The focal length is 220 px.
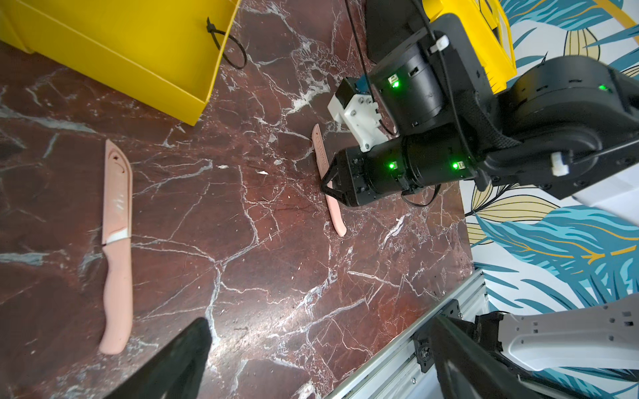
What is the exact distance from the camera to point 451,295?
56.6 centimetres

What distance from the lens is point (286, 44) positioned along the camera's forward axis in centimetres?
34.7

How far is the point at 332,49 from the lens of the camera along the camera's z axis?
1.350ft

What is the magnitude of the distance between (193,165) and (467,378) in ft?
0.883

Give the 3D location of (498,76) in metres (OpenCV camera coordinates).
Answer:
(0.407, -0.259, 0.506)

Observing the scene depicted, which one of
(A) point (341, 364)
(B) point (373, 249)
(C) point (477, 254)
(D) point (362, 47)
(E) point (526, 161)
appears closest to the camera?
(E) point (526, 161)

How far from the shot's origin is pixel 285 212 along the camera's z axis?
1.007 ft

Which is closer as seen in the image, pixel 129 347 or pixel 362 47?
pixel 129 347

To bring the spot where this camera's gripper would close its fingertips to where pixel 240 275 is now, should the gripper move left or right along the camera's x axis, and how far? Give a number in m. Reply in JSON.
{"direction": "left", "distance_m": 0.092}

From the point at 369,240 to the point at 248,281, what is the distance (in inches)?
8.85

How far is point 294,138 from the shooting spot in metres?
0.333

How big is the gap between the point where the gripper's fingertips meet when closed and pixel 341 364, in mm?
298

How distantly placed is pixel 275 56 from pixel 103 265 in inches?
12.28

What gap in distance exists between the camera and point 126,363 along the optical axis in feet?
0.634

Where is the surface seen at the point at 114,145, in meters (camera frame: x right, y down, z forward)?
(-0.186, -0.045, 0.203)

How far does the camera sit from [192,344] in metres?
0.082

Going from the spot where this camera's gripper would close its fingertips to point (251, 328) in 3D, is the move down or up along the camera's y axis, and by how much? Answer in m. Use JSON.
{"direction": "down", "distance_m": 0.091}

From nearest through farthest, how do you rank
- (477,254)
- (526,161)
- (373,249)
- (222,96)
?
1. (526,161)
2. (222,96)
3. (373,249)
4. (477,254)

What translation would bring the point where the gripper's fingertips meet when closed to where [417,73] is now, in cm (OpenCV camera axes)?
(7.4, -13.8, 7.2)

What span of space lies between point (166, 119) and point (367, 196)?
0.761 feet

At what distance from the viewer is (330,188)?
351 mm

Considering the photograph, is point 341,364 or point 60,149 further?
point 341,364

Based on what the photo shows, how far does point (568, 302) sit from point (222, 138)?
867 millimetres

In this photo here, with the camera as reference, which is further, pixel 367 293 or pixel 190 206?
pixel 367 293

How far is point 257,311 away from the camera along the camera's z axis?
0.267 metres

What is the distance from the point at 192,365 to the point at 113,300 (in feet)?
0.537

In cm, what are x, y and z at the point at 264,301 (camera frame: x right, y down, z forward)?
(-6.7, 11.7, 27.3)
